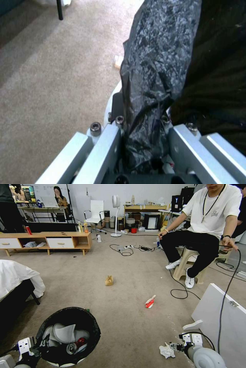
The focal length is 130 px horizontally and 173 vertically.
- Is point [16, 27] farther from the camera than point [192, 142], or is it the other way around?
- point [16, 27]
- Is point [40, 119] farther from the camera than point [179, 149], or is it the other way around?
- point [40, 119]
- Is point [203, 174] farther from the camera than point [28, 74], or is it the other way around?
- point [28, 74]
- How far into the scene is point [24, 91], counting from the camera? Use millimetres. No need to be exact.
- approximately 503 millimeters
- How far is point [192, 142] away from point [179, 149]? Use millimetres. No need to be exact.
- approximately 10 millimeters
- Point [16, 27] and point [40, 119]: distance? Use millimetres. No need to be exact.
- approximately 470 millimeters
